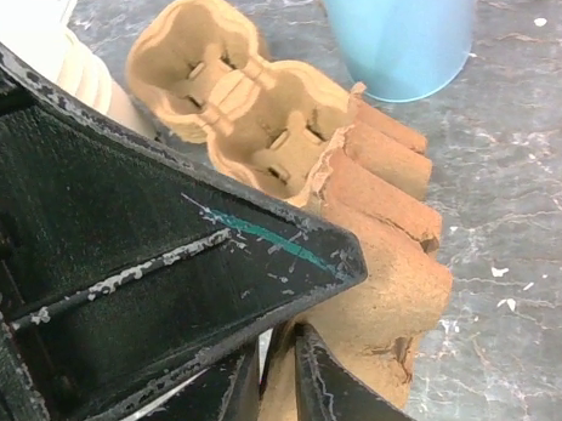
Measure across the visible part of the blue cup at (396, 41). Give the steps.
Physical size ≈ 10.3 cm
Edges: (338, 41), (471, 41)
Size in pixels = 471 - 338 = 133 px
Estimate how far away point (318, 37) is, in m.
0.467
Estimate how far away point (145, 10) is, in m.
0.534
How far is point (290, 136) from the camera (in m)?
0.421
